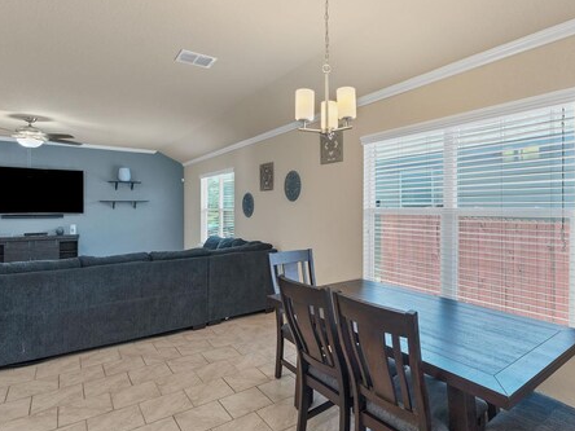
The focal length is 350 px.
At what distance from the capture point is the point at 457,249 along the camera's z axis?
103 inches

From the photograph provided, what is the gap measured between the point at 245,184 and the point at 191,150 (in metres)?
2.11

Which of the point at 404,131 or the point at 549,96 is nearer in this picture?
the point at 549,96

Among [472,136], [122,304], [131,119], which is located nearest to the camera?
[472,136]

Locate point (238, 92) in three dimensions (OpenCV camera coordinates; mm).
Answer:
(-509, -1381, 4009)

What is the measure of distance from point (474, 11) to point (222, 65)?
2.18 m

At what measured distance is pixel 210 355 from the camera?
347 cm

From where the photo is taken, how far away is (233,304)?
4395 millimetres

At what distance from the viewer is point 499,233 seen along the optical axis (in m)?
2.33

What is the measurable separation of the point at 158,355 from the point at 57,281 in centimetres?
111

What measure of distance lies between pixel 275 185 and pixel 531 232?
11.5 feet

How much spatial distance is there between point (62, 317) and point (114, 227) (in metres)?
4.82

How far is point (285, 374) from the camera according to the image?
299 cm

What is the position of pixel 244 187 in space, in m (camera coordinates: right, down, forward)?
(-0.68, -0.49, 6.06)

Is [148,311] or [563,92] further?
[148,311]

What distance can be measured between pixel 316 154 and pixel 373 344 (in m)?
3.06

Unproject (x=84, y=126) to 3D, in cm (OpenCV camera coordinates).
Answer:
(-313, -143, 605)

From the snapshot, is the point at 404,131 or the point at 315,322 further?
the point at 404,131

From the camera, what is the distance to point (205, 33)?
2.70 m

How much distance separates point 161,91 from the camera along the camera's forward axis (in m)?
4.16

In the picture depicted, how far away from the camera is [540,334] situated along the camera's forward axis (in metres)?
1.62

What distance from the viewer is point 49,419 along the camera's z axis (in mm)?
2588

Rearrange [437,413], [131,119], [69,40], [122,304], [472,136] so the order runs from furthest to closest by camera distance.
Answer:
[131,119] > [122,304] > [69,40] > [472,136] > [437,413]
